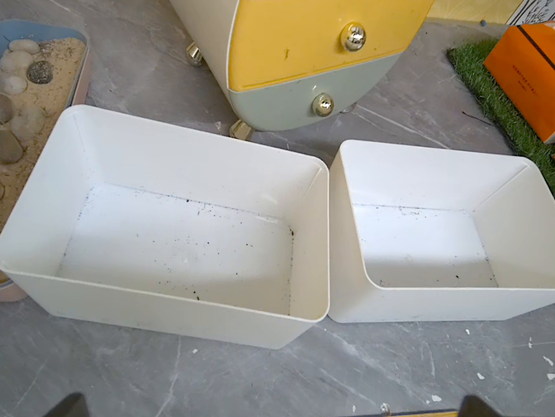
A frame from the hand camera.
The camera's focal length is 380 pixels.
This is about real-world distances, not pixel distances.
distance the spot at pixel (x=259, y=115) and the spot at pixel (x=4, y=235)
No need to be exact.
About 23 cm
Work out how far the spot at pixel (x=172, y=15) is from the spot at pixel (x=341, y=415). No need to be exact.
About 48 cm
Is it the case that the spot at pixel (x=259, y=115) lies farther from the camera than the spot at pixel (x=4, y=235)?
Yes
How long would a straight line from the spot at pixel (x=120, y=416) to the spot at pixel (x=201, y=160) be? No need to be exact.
About 19 cm
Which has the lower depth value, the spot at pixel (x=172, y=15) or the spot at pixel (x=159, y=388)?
The spot at pixel (x=159, y=388)
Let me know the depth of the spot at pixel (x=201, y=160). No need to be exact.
About 32 cm
